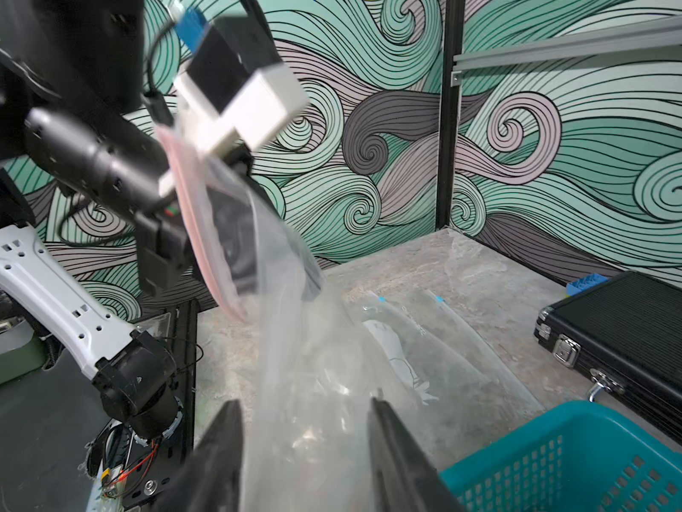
For the arm to point straight at the teal basket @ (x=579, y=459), its up/down shift in the gripper's own frame is 208 mm down.
Lining my fingers up with the teal basket takes a sideways move of 266 mm right.
The teal basket appears at a camera distance of 282 mm.
